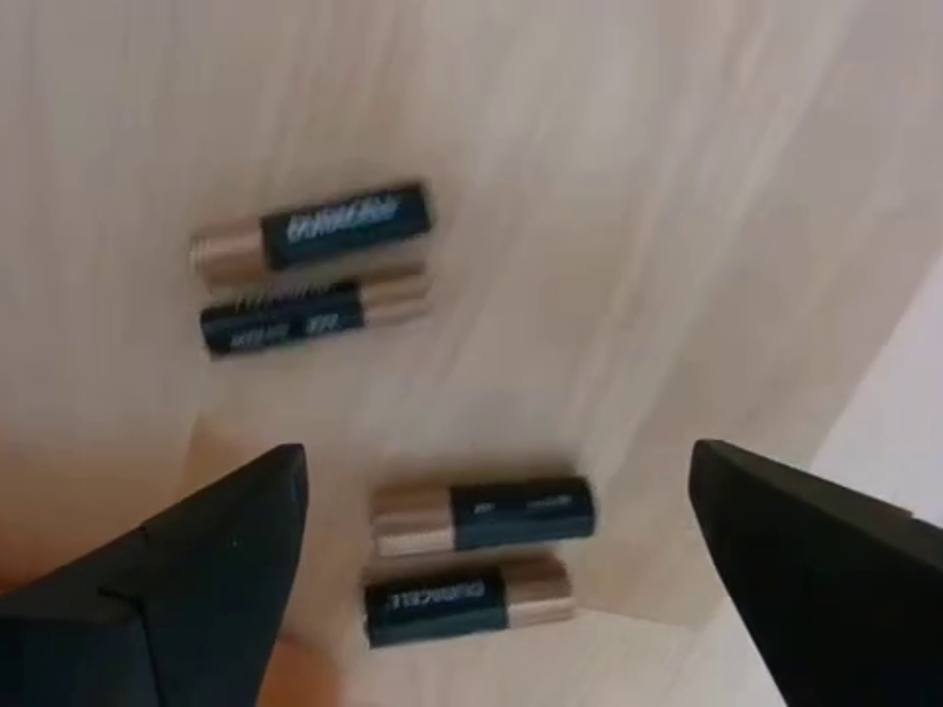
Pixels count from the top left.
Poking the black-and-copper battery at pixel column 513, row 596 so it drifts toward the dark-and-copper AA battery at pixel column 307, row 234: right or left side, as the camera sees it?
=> right
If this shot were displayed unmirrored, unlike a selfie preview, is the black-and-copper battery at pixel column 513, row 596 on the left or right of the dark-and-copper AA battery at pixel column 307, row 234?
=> right
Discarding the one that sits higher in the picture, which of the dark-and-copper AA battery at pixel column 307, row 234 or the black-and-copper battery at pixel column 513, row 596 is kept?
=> the black-and-copper battery
